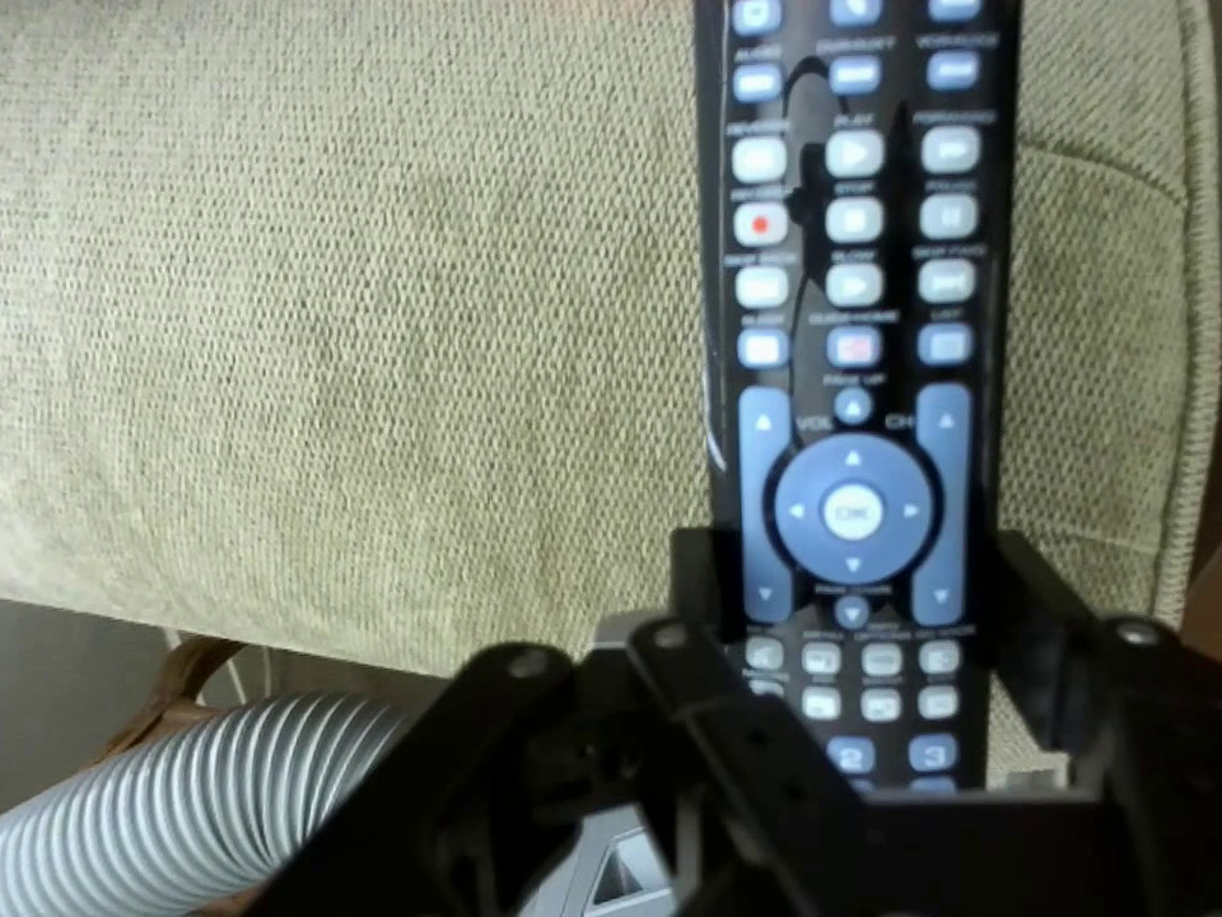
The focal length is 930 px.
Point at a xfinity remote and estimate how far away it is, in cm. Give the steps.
Position in the image: (854, 87)
Opposite edges: (708, 396), (999, 396)
Size in pixels = 999 - 708 = 291 px
Real size ≈ 4.8 cm
Depth = focal length × real size / size in pixels = 930 × 4.8 / 291 = 15.3 cm
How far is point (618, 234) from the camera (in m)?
0.263
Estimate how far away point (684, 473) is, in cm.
26.7
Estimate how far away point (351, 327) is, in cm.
27.9
